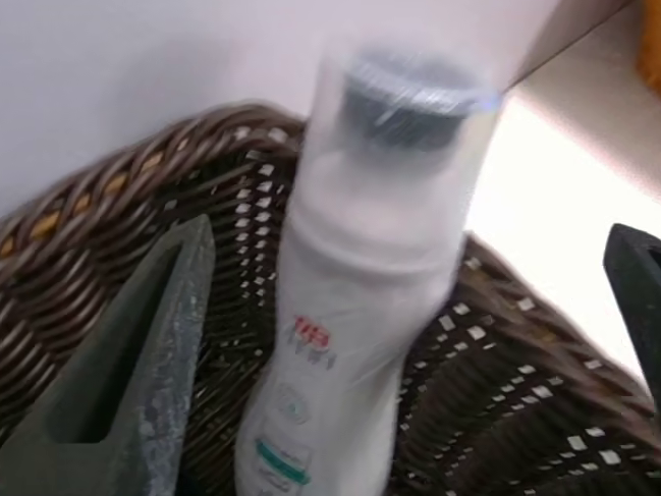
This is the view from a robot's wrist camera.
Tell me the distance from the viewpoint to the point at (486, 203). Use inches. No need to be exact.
Approximately 13 in.

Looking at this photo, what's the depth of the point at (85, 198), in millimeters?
Approximately 176 mm.

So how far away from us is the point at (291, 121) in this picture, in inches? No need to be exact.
Approximately 8 in.

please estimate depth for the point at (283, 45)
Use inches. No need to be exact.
Approximately 8 in.

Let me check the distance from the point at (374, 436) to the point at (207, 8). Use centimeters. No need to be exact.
Approximately 13 cm.

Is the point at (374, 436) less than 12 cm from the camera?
No.

